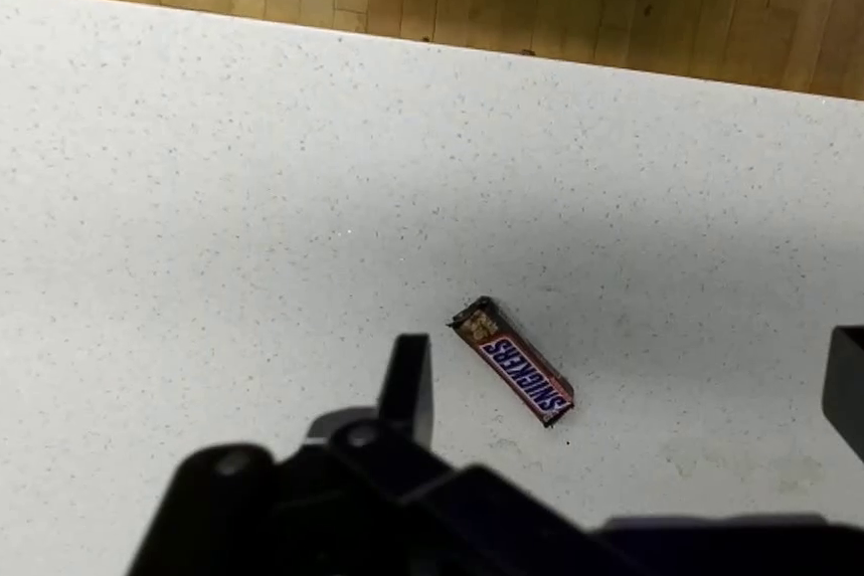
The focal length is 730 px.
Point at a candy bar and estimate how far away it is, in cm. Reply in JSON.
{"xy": [513, 362], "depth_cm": 53.1}
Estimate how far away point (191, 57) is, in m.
0.47
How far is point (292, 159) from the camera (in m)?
0.50
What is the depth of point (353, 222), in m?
0.51
